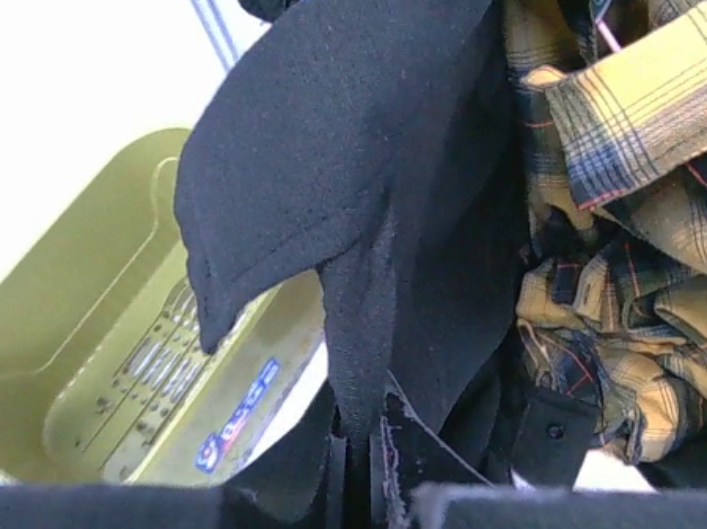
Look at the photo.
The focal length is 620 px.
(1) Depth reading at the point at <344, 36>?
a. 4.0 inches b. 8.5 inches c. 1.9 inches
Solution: a
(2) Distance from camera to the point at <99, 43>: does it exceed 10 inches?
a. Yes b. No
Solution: a
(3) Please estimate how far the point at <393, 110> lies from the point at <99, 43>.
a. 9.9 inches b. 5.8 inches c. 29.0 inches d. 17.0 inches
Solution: c
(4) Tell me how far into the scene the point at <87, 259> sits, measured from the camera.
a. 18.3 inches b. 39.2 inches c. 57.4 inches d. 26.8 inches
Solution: d
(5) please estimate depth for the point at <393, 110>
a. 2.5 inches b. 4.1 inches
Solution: b
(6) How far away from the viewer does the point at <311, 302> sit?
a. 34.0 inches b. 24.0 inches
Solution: b
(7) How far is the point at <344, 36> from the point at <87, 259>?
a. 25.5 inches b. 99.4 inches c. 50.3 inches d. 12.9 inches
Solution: a
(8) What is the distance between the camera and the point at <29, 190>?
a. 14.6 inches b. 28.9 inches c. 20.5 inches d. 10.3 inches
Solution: b
